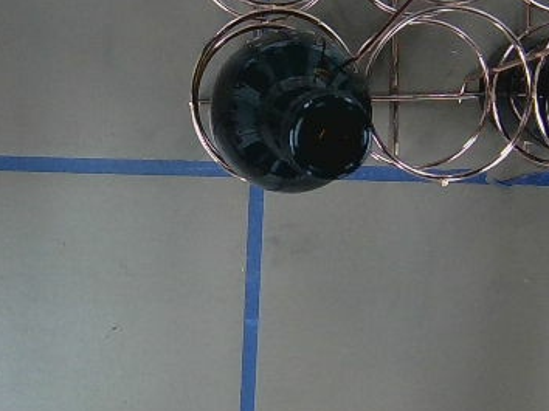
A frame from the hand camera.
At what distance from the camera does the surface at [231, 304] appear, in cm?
The camera is 48.2 cm from the surface at [231, 304].
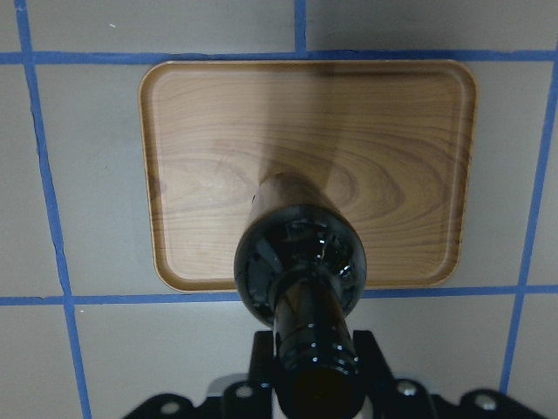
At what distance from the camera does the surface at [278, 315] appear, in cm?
The camera is 16.8 cm from the surface at [278, 315].
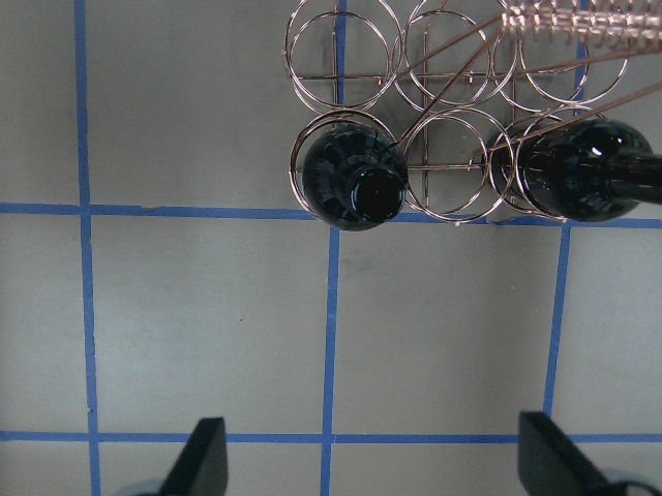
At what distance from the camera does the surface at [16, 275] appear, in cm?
The camera is 47.0 cm from the surface at [16, 275].
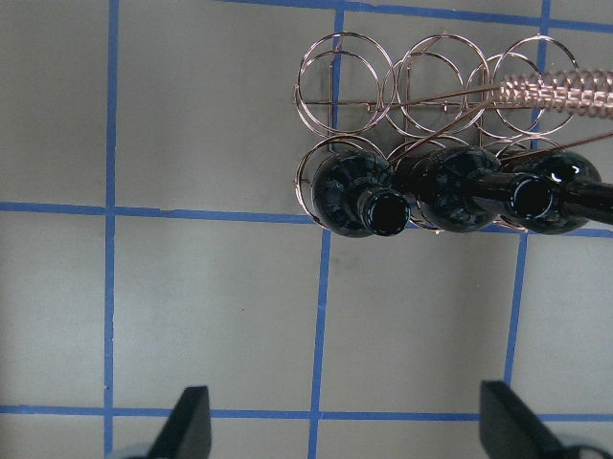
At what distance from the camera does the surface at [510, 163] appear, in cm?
The camera is 39.6 cm from the surface at [510, 163].
